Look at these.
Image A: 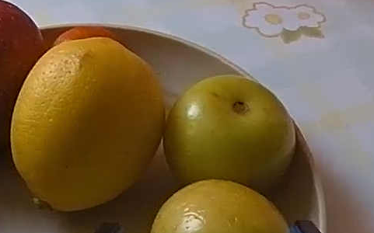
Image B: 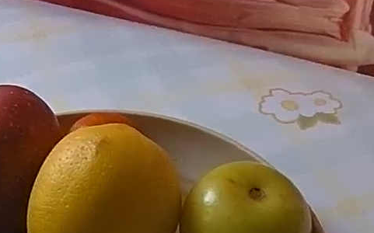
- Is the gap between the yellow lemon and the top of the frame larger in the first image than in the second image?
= no
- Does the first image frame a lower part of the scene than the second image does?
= yes
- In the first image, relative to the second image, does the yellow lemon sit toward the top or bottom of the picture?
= top
